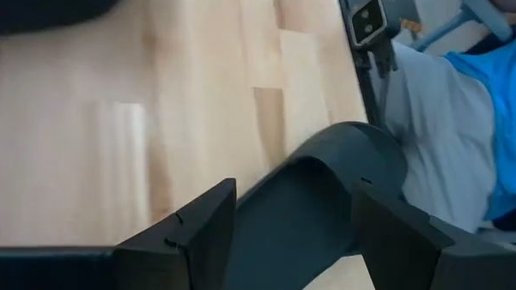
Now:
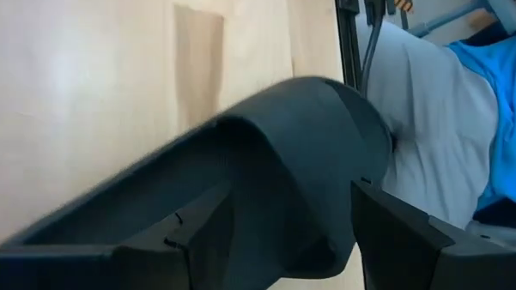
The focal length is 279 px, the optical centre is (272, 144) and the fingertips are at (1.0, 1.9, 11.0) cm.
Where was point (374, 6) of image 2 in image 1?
[382, 65]
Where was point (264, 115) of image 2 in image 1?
[324, 154]
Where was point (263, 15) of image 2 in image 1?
[305, 83]
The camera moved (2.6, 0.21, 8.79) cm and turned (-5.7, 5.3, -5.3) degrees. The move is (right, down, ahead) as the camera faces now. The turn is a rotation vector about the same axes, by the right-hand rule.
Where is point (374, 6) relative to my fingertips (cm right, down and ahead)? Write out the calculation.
Same point in image 1: (382, 65)
Lens distortion: small
Corrected for the turn = (382, 65) rotated by (5.7, -5.3, 5.3) degrees = (364, 47)
Disparity in y = 47 - 6 = 41 px
Pixels from centre = 47 - 144 = -97 px
Depth = (focal length * move down - pixels from centre * move ahead) / disparity = (279 * 0.21 - (-97) * 8.79) / 41 = (58.59 - (-852.63)) / 41 = 911.22 / 41 = 22.2 cm
Right of the camera = (x - centre x) * depth / focal length = (374 - 272) * 22.2 / 279 = 8.1 cm
Down from the camera = (y - centre y) * depth / focal length = (6 - 144) * 22.2 / 279 = -11.0 cm
From the fingertips = (right, down, depth) - fingertips = (8.1, -11.0, 22.2) - (1.0, 1.9, 11.0) = (7.1, -12.9, 11.2) cm
Is that point where the fingertips would close? no
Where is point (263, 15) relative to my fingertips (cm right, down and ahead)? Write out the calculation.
Same point in image 1: (305, 83)
Lens distortion: small
Corrected for the turn = (305, 83) rotated by (5.7, -5.3, 5.3) degrees = (286, 56)
Disparity in y = 56 - 15 = 41 px
Pixels from centre = 56 - 144 = -88 px
Depth = (focal length * move down - pixels from centre * move ahead) / disparity = (279 * 0.21 - (-88) * 8.79) / 41 = (58.59 - (-773.52)) / 41 = 832.11 / 41 = 20.3 cm
Right of the camera = (x - centre x) * depth / focal length = (263 - 272) * 20.3 / 279 = -0.7 cm
Down from the camera = (y - centre y) * depth / focal length = (15 - 144) * 20.3 / 279 = -9.4 cm
From the fingertips = (right, down, depth) - fingertips = (-0.7, -9.4, 20.3) - (1.0, 1.9, 11.0) = (-1.7, -11.3, 9.3) cm
Is that point where the fingertips would close? no
